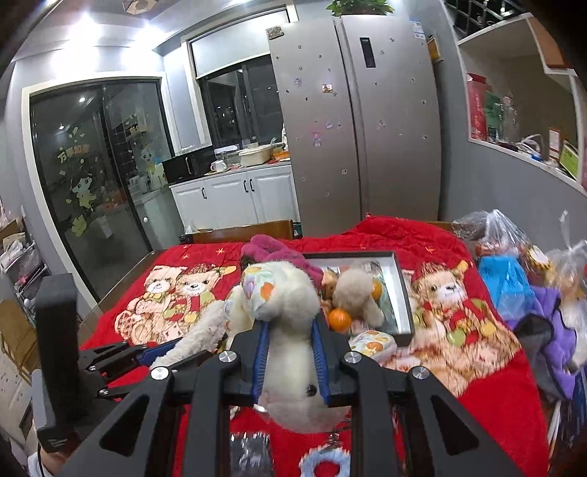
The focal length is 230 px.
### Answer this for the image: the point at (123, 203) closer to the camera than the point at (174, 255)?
Nope

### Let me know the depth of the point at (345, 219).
Around 1.36 metres

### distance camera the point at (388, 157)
Around 1.08 metres

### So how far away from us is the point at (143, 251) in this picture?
Around 1.84 metres

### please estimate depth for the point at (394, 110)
Around 0.92 metres

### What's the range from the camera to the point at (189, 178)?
Around 1.88 metres

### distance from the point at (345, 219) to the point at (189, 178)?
Around 1.46 metres

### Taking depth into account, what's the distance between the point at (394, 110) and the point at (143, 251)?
Around 2.27 metres

